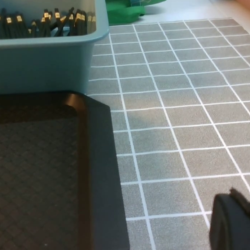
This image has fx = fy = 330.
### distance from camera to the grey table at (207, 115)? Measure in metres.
0.408 metres

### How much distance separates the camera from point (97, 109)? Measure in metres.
0.363 metres

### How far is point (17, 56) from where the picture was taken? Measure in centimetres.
36.9 centimetres

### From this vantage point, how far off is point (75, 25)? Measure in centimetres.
55.1 centimetres

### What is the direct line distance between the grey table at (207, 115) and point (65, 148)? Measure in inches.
7.1 inches

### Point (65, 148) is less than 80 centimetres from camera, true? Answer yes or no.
yes

